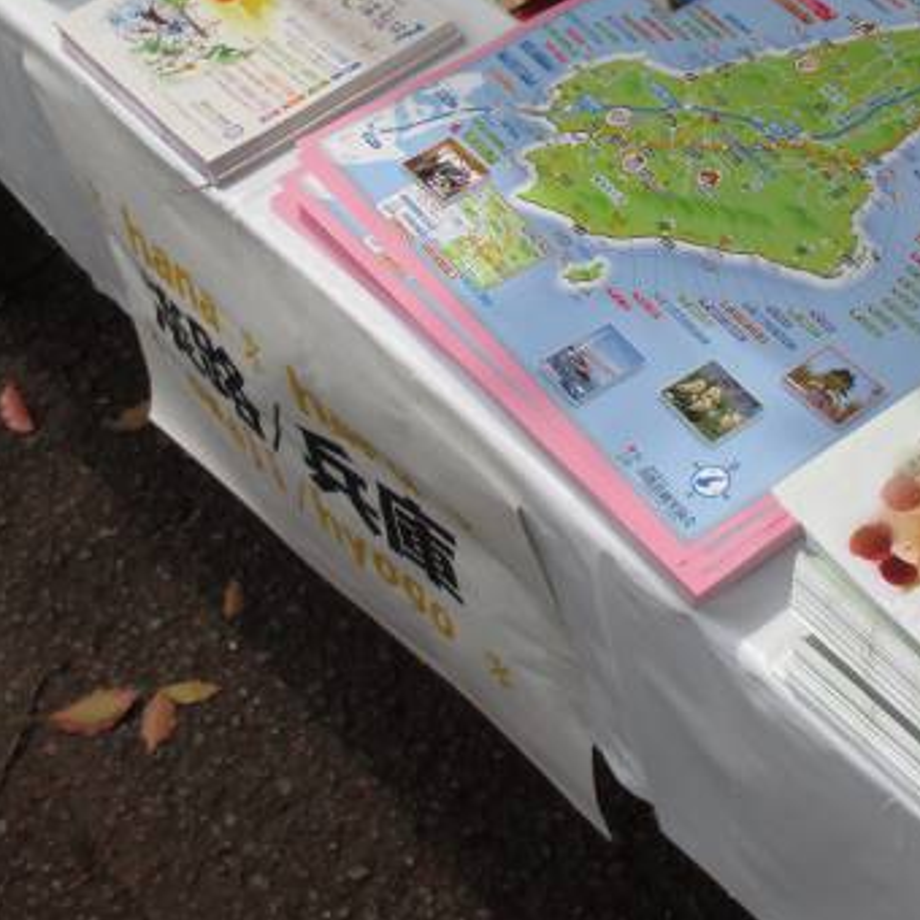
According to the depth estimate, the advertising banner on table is 96.6 cm from the camera.
